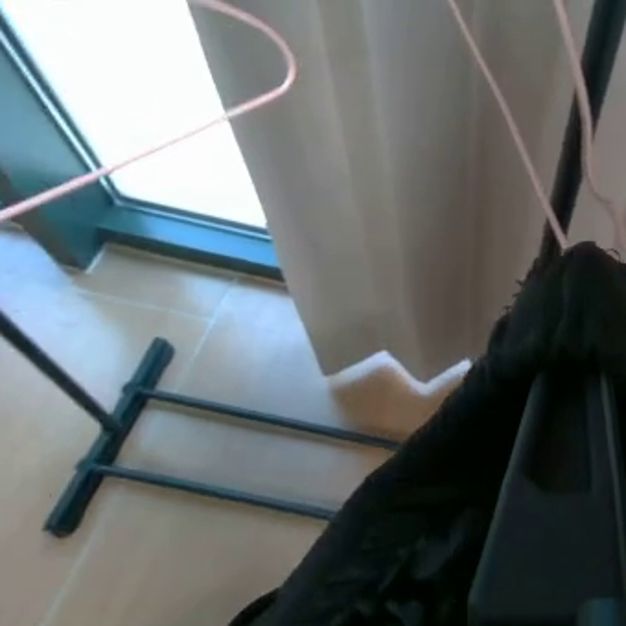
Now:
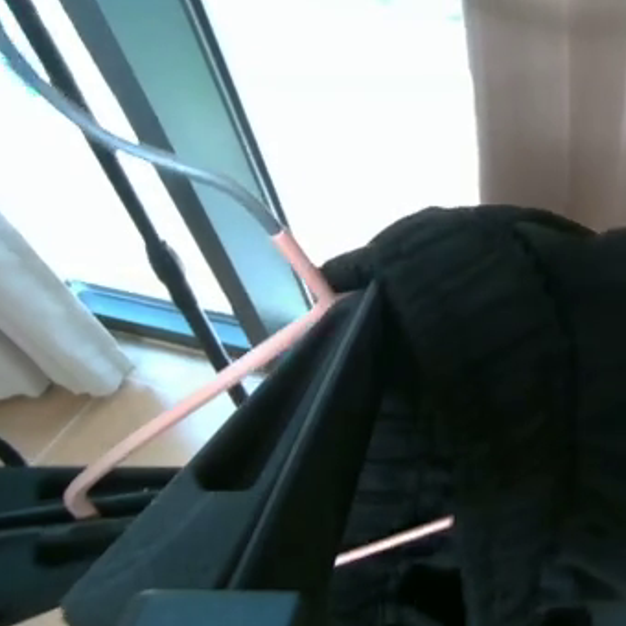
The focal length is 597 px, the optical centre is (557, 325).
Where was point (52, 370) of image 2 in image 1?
out of view
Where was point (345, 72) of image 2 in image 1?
out of view
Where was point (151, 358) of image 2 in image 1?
out of view
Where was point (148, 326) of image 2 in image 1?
out of view
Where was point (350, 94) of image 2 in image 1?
out of view
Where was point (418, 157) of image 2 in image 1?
out of view
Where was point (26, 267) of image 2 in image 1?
out of view
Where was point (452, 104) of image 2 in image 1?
out of view
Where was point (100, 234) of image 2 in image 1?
out of view
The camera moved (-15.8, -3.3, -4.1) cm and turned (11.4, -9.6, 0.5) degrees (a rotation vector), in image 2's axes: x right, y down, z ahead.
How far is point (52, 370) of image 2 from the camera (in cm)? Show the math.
In image 1: out of view, so can't triangulate
Depth ≈ 135.1 cm
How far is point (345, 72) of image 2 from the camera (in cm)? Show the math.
In image 1: out of view, so can't triangulate
Depth ≈ 98.5 cm
